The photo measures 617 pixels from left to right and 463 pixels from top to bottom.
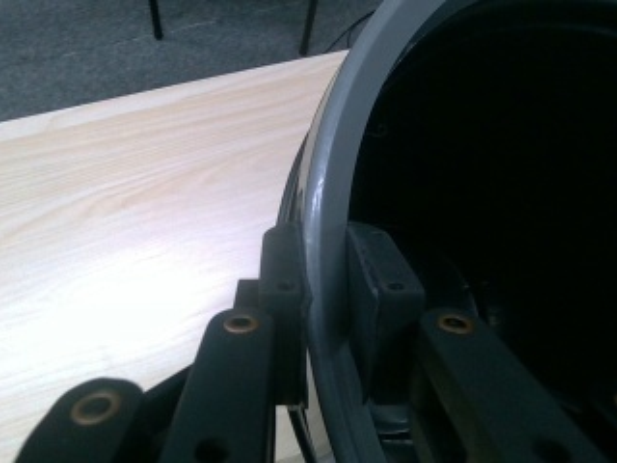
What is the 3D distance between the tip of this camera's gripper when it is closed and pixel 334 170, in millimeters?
26

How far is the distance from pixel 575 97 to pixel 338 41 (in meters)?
1.188

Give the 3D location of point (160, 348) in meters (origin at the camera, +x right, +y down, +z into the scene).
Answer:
(-0.130, 0.102, 0.359)

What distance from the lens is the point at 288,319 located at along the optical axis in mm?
78

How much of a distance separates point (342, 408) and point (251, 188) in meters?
0.339

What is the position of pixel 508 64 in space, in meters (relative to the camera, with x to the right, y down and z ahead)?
(0.088, -0.074, 0.191)

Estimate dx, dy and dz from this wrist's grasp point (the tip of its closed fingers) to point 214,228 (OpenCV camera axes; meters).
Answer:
(-0.092, -0.010, 0.281)

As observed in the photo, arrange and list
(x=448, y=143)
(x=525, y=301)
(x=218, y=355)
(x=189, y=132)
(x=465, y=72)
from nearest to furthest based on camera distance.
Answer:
(x=218, y=355), (x=465, y=72), (x=448, y=143), (x=525, y=301), (x=189, y=132)

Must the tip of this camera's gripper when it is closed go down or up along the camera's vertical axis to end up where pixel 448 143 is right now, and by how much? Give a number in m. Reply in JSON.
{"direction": "up", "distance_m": 0.051}

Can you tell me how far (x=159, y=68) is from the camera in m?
1.149

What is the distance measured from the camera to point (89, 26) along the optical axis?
3.761 ft

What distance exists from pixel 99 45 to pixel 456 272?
4.070ft

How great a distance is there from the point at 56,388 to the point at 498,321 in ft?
1.118

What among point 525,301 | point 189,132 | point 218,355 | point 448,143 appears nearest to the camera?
point 218,355

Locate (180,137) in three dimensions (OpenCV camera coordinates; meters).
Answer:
(-0.129, -0.094, 0.412)

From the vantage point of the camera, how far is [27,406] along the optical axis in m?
0.328

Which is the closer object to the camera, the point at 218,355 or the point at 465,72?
the point at 218,355

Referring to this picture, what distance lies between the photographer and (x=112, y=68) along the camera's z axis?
3.687 ft

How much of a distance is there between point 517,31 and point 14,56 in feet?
4.359

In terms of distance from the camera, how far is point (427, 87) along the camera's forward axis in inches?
7.44

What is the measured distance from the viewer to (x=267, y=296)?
7.7 cm

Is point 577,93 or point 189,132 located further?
point 189,132

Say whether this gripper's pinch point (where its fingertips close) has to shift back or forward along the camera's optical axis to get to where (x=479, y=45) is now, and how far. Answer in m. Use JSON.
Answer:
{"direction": "forward", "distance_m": 0.069}

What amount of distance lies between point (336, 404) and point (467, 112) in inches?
6.42

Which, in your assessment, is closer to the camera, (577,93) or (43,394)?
(577,93)

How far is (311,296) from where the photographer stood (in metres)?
0.093

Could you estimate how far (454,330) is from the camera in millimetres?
71
